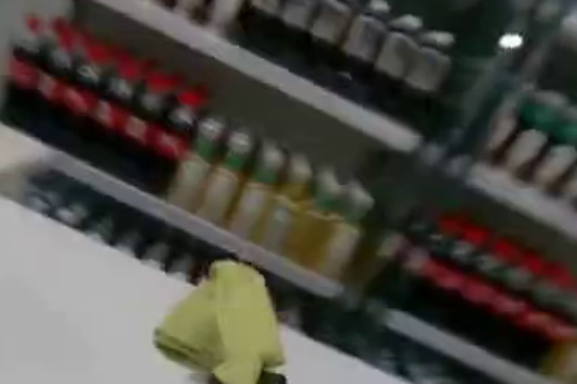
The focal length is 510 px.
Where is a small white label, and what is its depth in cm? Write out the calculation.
Pixel: (195, 167)
Edges: (180, 205), (198, 157)
Apparent size = sqrt((198 - 180)^2 + (205 - 157)^2) = 51 px
Actual size ≈ 11.2 cm
Distance = focal length * actual size / apparent size = 510 * 11.2 / 51 = 112.0 cm
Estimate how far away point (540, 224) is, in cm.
136.1
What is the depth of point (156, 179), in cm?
114.3
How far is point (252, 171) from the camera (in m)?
1.143
